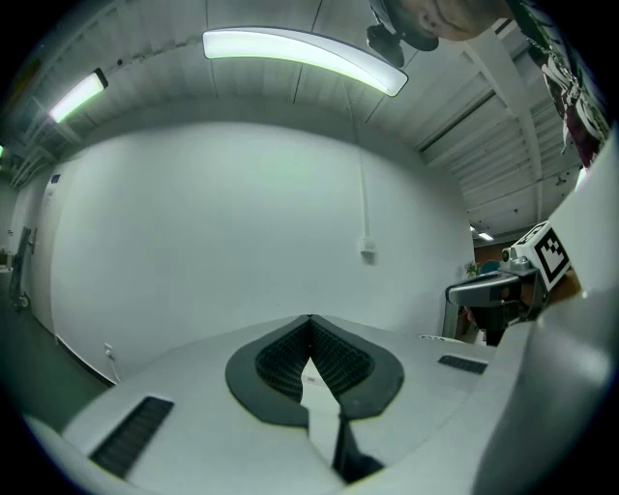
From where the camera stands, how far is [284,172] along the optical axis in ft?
2.74

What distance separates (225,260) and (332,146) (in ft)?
3.47

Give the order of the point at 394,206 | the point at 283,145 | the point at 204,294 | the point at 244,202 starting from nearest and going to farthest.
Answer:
1. the point at 204,294
2. the point at 244,202
3. the point at 283,145
4. the point at 394,206

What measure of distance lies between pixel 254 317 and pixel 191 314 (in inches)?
13.35

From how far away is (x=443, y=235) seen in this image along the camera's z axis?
114.2 centimetres

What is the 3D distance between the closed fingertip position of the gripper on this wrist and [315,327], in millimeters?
14

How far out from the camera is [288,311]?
0.71 metres

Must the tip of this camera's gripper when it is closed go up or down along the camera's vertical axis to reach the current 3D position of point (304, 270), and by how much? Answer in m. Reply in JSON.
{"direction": "down", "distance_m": 0.076}

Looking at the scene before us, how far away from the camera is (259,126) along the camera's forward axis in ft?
2.80

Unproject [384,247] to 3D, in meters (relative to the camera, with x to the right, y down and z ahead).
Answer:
(0.520, 0.014, 0.917)

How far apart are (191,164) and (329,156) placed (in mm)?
919

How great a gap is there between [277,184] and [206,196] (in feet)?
1.35

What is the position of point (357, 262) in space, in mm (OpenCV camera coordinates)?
(301, 100, 849)

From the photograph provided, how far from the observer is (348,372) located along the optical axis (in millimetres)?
65

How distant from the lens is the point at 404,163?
1.16m

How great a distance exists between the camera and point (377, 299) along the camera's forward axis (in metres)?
0.84

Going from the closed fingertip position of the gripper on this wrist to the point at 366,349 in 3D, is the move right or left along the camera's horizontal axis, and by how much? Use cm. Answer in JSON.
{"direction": "right", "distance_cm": 2.2}

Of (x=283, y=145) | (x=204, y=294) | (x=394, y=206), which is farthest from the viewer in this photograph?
(x=394, y=206)

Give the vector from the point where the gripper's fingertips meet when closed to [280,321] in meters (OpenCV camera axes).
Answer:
(-0.142, 0.332, 0.577)

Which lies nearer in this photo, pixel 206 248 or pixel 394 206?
pixel 206 248

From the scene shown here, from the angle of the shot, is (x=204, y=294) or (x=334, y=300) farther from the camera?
(x=334, y=300)

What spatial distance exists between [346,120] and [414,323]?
1.83 m

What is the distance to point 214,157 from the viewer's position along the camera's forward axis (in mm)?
742

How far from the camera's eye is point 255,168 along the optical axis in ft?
2.61

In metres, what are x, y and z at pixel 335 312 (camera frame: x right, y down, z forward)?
(0.155, 0.376, 0.767)

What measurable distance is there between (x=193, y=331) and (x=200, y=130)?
51.40 inches

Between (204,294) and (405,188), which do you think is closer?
(204,294)
